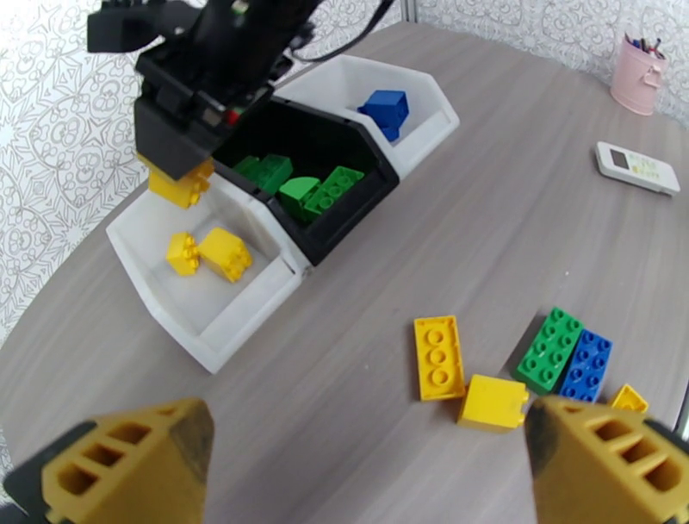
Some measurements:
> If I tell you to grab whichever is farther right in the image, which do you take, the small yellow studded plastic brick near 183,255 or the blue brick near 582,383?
The blue brick
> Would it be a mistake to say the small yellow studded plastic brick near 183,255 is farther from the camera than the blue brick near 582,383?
No
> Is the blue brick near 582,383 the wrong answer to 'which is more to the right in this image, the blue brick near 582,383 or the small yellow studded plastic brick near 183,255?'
No
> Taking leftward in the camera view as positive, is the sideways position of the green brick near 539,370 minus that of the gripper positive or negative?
Negative
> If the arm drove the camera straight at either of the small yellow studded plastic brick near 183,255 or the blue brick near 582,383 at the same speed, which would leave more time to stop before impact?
The small yellow studded plastic brick
